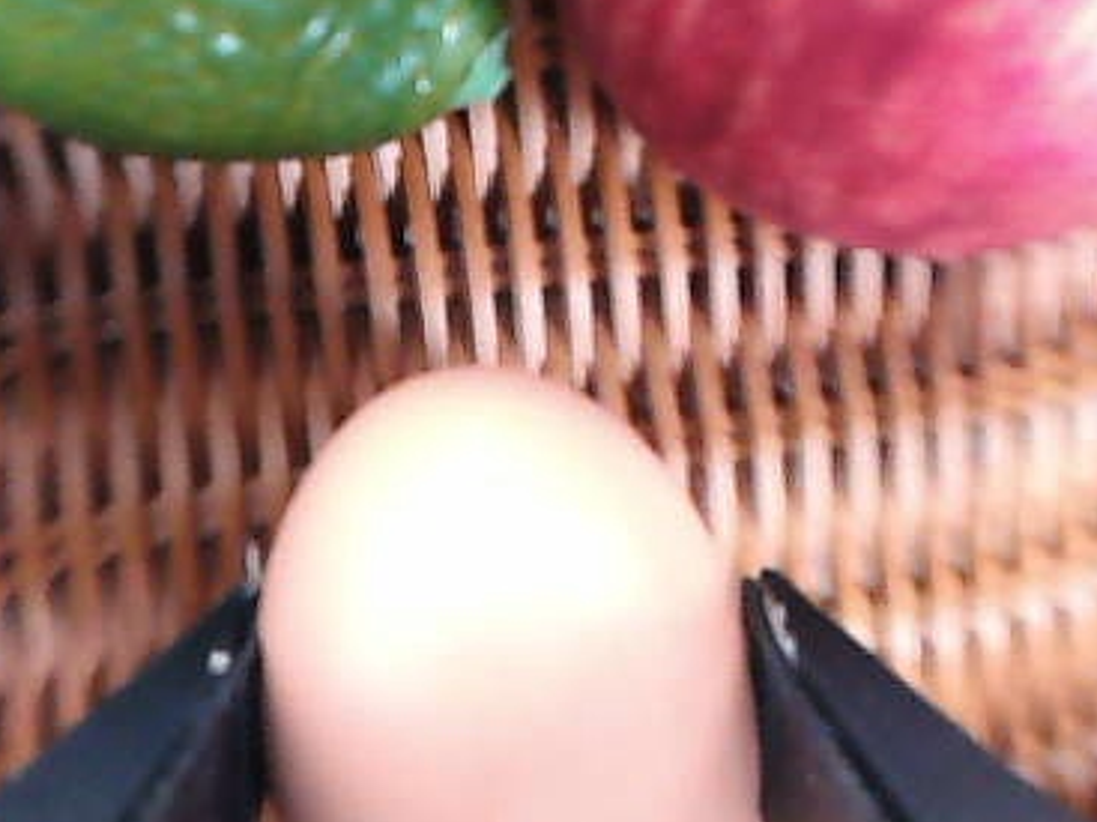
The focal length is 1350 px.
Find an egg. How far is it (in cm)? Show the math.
Location: (515, 727)
Edge pixels: (267, 690), (748, 690)
Apparent size = 748 - 267 = 481 px
Actual size ≈ 3.9 cm
Distance from the camera = focal length · actual size / apparent size = 1350 · 3.9 / 481 = 10.9 cm
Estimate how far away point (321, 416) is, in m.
0.146
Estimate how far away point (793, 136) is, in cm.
9.8
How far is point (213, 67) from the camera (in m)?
0.105
